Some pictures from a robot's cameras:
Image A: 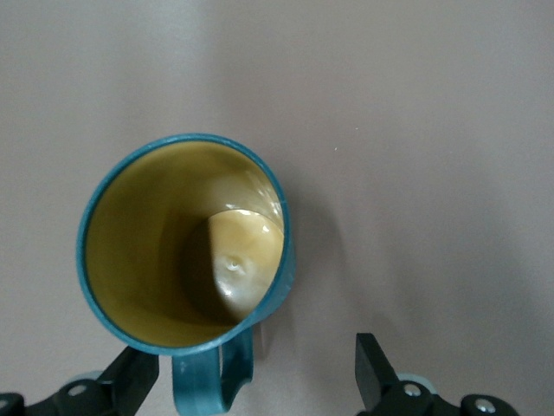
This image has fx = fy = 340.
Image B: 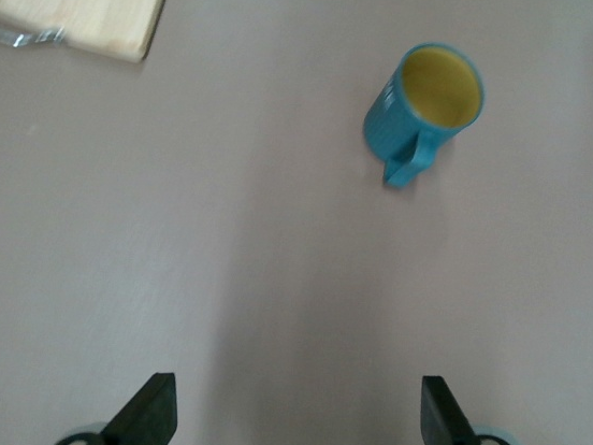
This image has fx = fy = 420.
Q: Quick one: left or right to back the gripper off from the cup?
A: left
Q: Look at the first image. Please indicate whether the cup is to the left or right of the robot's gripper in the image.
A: left
